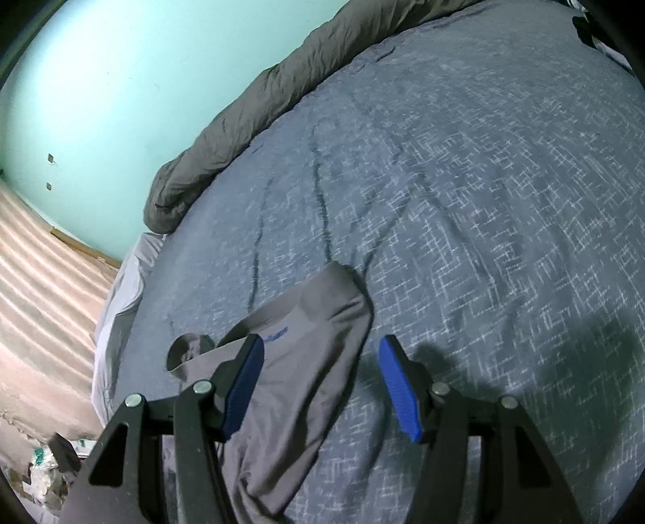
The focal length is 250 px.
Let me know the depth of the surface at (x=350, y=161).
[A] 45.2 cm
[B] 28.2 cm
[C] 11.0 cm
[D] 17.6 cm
B
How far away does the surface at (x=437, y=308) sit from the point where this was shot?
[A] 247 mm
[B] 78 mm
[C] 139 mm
C
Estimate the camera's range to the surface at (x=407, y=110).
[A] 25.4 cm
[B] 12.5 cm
A
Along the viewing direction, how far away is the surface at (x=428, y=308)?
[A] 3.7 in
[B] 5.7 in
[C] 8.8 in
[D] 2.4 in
B
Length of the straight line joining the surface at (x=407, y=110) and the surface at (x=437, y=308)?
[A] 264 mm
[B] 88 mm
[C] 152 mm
A
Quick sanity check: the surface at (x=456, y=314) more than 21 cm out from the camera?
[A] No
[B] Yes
A
